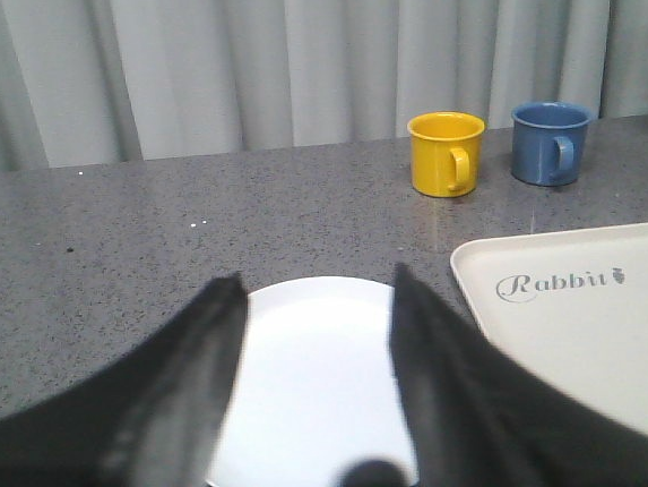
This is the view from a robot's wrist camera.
Which way does the yellow mug at (452, 170) travel if it's shoved outward, away from the photo's middle, left or right?
right
Is a leftward sweep from the image centre the one that risks meeting the tray at (581, 305)?
no
